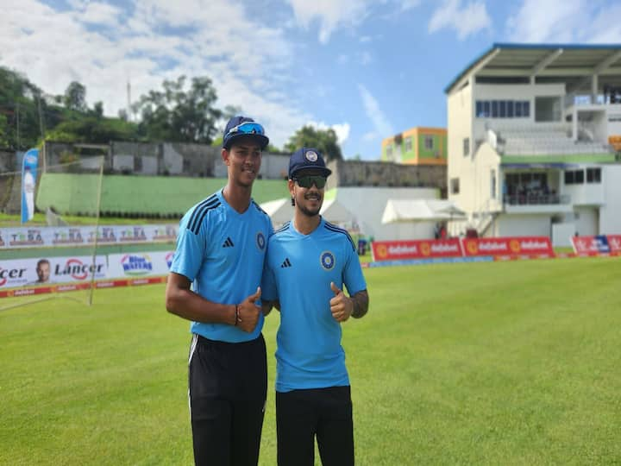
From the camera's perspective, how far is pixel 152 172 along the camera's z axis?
52.9 meters

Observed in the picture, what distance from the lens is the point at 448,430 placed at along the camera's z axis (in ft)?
16.0

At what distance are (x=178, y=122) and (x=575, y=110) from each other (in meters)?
60.3

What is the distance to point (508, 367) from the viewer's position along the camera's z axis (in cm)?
695

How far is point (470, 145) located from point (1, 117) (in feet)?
143

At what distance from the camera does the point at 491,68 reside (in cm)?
4541

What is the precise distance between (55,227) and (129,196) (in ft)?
116

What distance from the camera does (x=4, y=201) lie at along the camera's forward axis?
8789 millimetres

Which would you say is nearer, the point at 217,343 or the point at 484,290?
the point at 217,343

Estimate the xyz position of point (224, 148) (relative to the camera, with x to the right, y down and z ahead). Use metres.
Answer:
(-0.61, -0.59, 3.07)

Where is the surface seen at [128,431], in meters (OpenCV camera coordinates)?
(-2.08, 2.26, 4.95)

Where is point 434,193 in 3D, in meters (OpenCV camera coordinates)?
(14.45, -4.58, 50.81)

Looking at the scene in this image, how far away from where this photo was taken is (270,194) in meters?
52.8

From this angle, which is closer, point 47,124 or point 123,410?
point 123,410

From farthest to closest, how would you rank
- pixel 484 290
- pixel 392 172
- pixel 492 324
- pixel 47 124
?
pixel 392 172, pixel 484 290, pixel 47 124, pixel 492 324

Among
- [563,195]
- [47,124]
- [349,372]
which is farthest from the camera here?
[563,195]

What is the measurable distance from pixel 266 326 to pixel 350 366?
3603 mm

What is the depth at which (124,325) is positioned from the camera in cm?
1020

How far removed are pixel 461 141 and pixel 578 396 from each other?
44.6 m

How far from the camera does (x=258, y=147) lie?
3.05 m

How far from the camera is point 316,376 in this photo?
2877mm

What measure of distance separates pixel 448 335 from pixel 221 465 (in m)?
7.11
